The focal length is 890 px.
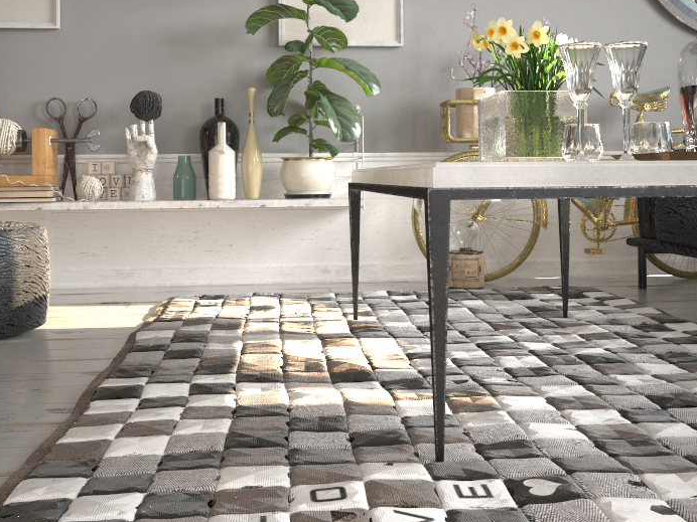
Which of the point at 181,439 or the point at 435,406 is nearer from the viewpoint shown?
the point at 435,406

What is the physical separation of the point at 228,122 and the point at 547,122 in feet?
6.98

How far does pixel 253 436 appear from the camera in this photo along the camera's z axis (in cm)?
162

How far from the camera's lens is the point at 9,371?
231 cm

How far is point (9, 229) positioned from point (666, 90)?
2.82 metres

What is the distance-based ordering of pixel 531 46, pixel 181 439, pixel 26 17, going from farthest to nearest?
pixel 26 17 → pixel 531 46 → pixel 181 439

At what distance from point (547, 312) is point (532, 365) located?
85 cm

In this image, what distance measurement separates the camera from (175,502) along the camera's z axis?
131cm

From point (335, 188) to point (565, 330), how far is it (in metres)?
1.67

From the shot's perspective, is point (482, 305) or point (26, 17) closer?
point (482, 305)

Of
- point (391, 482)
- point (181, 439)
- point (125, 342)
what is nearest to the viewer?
point (391, 482)

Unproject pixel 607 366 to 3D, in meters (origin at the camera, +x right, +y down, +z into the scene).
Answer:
(0.63, 0.26, 2.20)

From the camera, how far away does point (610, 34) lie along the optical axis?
13.7 feet

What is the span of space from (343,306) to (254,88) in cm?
116

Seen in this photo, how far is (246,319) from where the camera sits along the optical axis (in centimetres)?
300

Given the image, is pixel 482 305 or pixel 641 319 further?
pixel 482 305

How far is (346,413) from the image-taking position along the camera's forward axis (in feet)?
5.86

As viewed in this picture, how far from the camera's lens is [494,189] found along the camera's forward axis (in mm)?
1437

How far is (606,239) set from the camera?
4095 mm

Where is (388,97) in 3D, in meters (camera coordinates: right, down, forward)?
(0.19, -0.77, 4.11)

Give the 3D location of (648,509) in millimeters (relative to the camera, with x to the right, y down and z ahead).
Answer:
(412, 340, 1259)

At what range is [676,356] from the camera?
7.63 ft

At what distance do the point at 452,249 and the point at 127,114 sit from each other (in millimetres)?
1591
